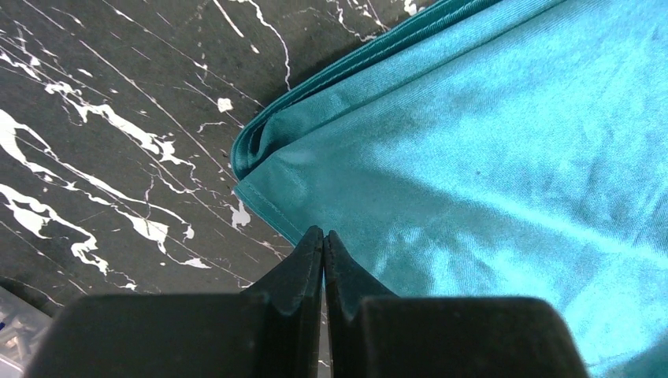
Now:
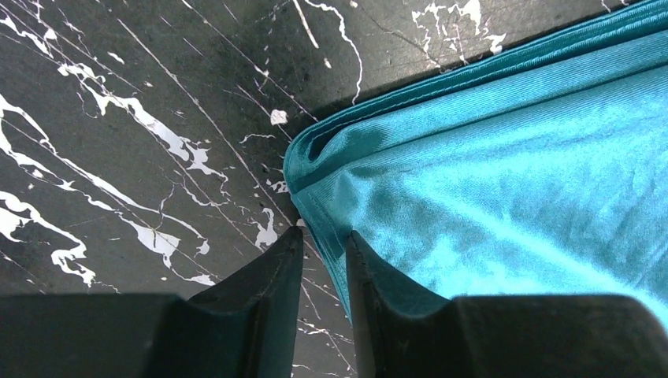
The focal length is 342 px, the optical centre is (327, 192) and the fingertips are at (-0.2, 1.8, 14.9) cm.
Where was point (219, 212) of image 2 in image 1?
[194, 198]
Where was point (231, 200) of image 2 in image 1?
[202, 186]
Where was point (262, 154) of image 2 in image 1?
[219, 140]
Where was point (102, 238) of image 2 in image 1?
[106, 230]
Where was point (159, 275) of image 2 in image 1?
[158, 260]
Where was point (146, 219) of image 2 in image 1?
[137, 210]
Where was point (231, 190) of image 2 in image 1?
[200, 176]
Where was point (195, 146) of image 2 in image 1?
[162, 139]
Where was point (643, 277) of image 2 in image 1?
[640, 234]
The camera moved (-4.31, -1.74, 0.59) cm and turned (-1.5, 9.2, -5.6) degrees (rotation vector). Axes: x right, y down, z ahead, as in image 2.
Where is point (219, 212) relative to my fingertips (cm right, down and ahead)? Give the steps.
Match in image 1: (194, 198)
Lens distortion: small
With the camera's turn undone = (194, 198) rotated by (1.5, -9.2, 5.6) degrees = (126, 172)
Parallax in x = 126 - 219 = -93 px
Pixels from centre = 126 - 327 = -201 px
Depth = (focal length · move right - pixels from centre · move ahead) / parallax = (342 · (-4.31) - (-201) · 0.59) / (-93) = (-1474.02 - (-118.59)) / (-93) = -1355.43 / (-93) = 14.6 cm
Right of the camera = (x - centre x) · depth / focal length = (219 - 327) · 14.6 / 342 = -4.6 cm
Down from the camera = (y - centre y) · depth / focal length = (212 - 192) · 14.6 / 342 = 0.9 cm
From the fingertips = (right, down, depth) - fingertips = (-4.6, 0.9, 14.6) - (-0.2, 1.8, 14.9) = (-4.4, -0.9, -0.3) cm
Between the fingers? maybe
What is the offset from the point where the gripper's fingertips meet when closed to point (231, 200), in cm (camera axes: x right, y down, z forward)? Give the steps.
Match in image 1: (202, 186)
Lens distortion: small
With the camera's turn undone = (202, 186) rotated by (1.5, -9.2, 5.6) degrees = (137, 160)
Parallax in x = 137 - 231 = -94 px
Pixels from centre = 137 - 327 = -190 px
Depth = (focal length · move right - pixels from centre · move ahead) / parallax = (342 · (-4.31) - (-190) · 0.59) / (-94) = (-1474.02 - (-112.1)) / (-94) = -1361.92 / (-94) = 14.5 cm
Right of the camera = (x - centre x) · depth / focal length = (231 - 327) · 14.5 / 342 = -4.1 cm
Down from the camera = (y - centre y) · depth / focal length = (200 - 192) · 14.5 / 342 = 0.3 cm
From the fingertips = (right, down, depth) - fingertips = (-4.1, 0.3, 14.5) - (-0.2, 1.8, 14.9) = (-3.9, -1.5, -0.4) cm
Between the fingers? maybe
